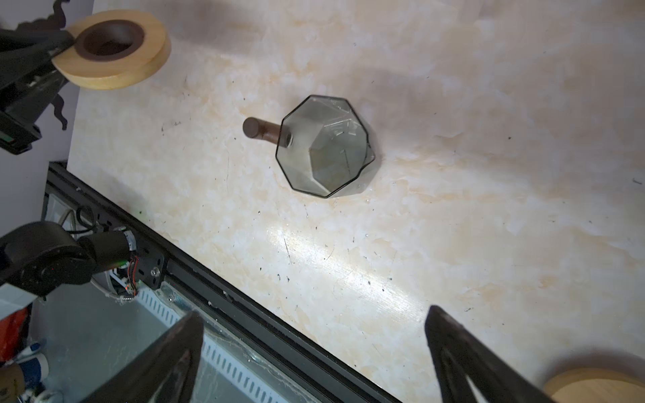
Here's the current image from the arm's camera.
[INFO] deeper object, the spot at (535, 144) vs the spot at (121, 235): the spot at (121, 235)
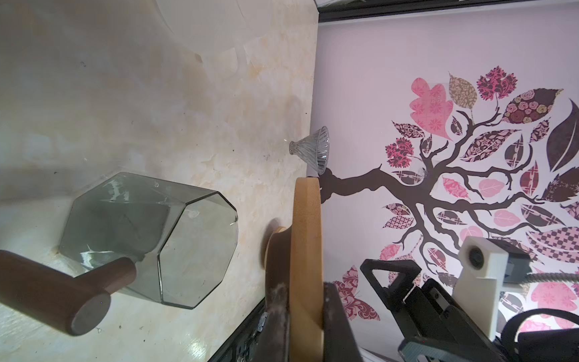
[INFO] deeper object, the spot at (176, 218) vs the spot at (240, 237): the spot at (240, 237)
